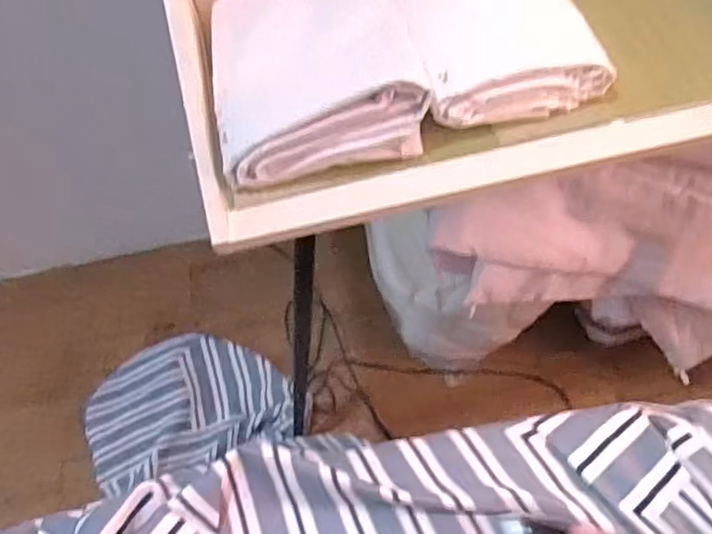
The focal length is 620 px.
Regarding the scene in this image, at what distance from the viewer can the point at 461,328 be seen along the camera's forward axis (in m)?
1.233

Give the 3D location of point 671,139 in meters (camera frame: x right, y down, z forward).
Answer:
(0.364, -0.147, 0.702)

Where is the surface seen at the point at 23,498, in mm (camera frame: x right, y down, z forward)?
(-666, 466, 1265)

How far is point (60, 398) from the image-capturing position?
4.584 ft

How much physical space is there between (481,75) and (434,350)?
716 millimetres

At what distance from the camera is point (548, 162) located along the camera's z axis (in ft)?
2.326

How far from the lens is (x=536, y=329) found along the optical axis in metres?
1.342

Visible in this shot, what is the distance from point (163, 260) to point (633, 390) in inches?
43.38

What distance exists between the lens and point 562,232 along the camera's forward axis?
92.5 cm

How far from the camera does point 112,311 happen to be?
147.7 centimetres

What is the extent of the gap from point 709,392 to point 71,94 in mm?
1796

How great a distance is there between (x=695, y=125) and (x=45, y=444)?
4.381 ft

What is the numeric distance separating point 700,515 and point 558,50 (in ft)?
1.634

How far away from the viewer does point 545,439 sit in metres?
0.563

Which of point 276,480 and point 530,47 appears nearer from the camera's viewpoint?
point 276,480

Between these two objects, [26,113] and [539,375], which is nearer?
[539,375]

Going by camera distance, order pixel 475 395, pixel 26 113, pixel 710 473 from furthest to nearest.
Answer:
pixel 26 113 > pixel 475 395 > pixel 710 473

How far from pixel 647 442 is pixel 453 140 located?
1.228 feet

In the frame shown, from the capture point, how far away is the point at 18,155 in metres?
1.793

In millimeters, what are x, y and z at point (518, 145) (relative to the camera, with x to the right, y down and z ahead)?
(188, -139, 710)

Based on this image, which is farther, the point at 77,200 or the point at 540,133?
the point at 77,200

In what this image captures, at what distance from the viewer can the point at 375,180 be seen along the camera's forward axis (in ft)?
2.285

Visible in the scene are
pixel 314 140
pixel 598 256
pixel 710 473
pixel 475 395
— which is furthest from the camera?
pixel 475 395
